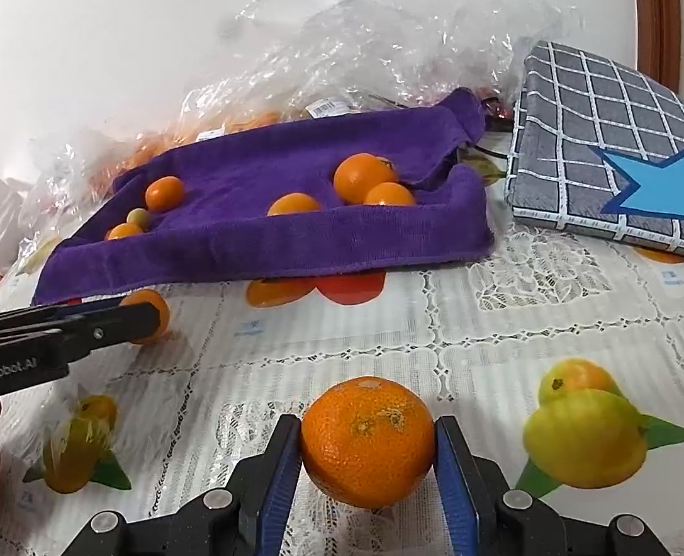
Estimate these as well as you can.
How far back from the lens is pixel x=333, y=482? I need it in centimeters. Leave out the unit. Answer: 9.2
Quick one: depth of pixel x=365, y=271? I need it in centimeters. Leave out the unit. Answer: 22.2
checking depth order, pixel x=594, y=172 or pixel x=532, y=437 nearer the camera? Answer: pixel x=532, y=437
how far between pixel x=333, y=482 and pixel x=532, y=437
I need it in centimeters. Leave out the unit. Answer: 8.2
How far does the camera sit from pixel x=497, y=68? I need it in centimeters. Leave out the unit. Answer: 32.3
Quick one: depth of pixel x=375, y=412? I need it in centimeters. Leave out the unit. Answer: 9.9
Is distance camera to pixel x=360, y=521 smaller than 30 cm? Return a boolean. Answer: true
